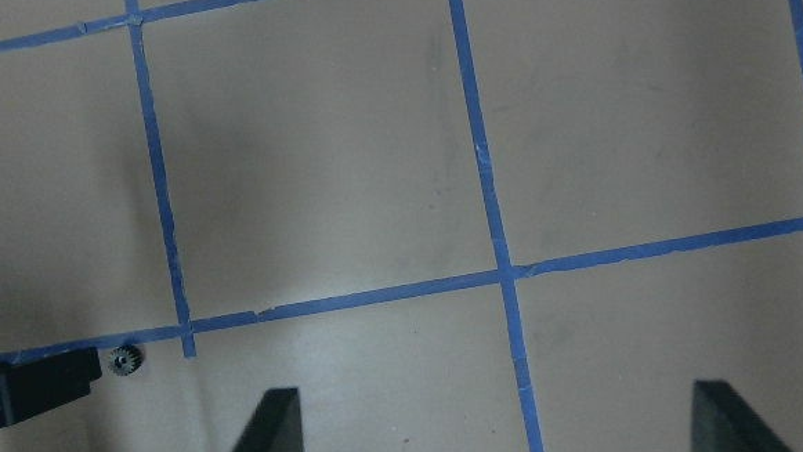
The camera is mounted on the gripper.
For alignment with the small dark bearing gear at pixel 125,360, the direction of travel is left.
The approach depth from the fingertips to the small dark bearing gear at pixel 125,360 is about 31.4 cm.
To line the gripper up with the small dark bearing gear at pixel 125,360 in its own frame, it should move 25.6 cm left and 12.4 cm down.
